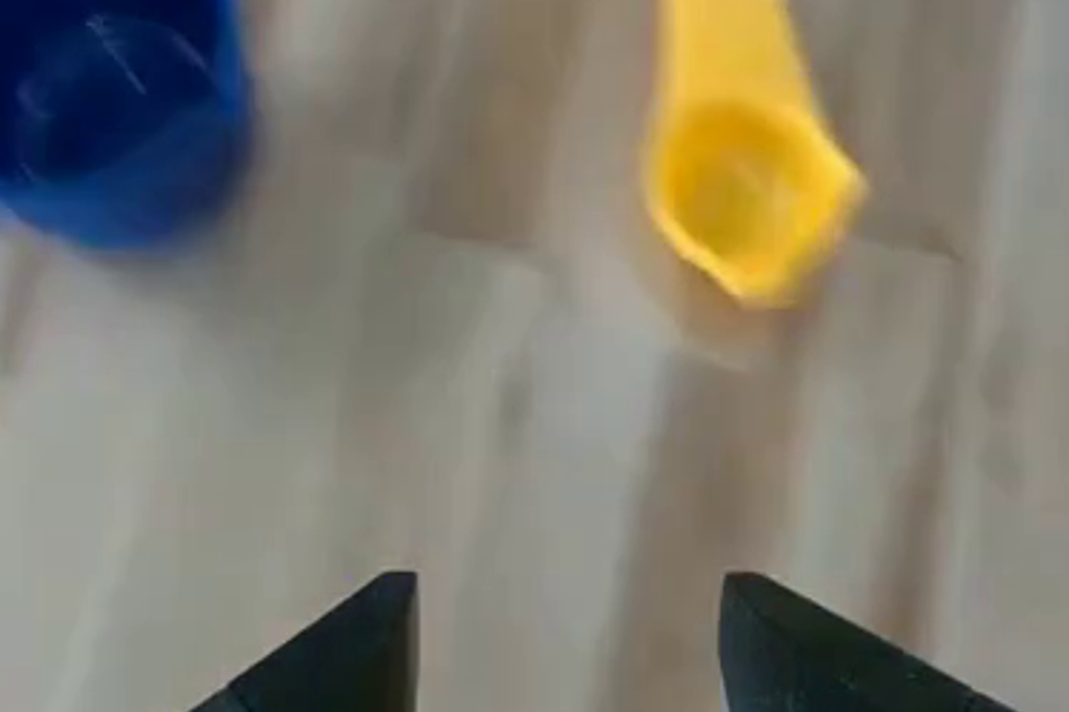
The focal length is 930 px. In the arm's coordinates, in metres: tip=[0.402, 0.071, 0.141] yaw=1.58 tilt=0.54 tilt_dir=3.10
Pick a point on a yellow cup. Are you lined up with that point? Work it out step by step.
Yellow cup: at (747, 178)
Going straight down, the gripper lands at: (523, 628)
Gap right in the picture: about 0.066 m
Gap up in the picture: about 0.127 m
Picture right, in the arm's axes = (cos(yaw), sin(yaw)) = (cos(1.58), sin(1.58)) = (-0.009, 1.000)
Picture up, in the arm's axes = (-sin(yaw), cos(yaw)) = (-1.000, -0.009)
Move = gap right * picture right + gap up * picture up = 0.066 * (-0.009, 1.000) + 0.127 * (-1.000, -0.009) = (-0.128, 0.065) m
Target = tip + move = (0.402, 0.071) + (-0.128, 0.065) = (0.274, 0.136) m
Distance to move = sqrt((-0.128)^2 + 0.065^2) = 0.144 m
Lined up (within 0.02 m)? 0.144 >= 0.02, so no
